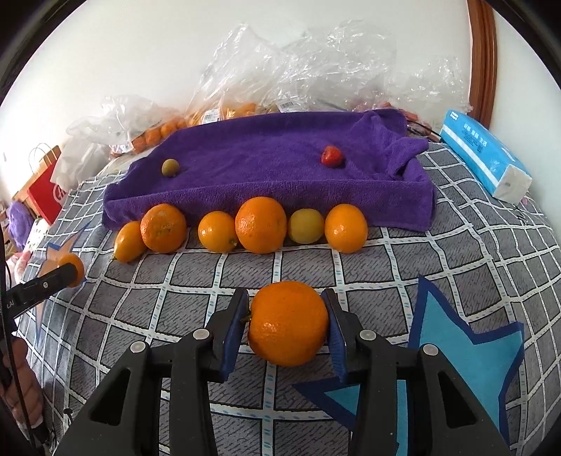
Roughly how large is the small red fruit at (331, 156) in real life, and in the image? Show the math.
Physical size ≈ 2.6 cm
Opposite edges: (321, 154), (345, 159)
Size in the image = sqrt((345 - 321)^2 + (159 - 154)^2) = 25 px
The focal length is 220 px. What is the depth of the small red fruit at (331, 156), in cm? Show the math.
Distance = focal length * physical size / size in the image = 220 * 2.6 / 25 = 22.9 cm
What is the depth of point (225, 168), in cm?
24.6
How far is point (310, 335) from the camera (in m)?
0.085
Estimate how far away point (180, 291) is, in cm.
14.0
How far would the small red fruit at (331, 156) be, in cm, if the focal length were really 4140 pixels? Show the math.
Distance = focal length * physical size / size in the image = 4140 * 2.6 / 25 = 430.6 cm
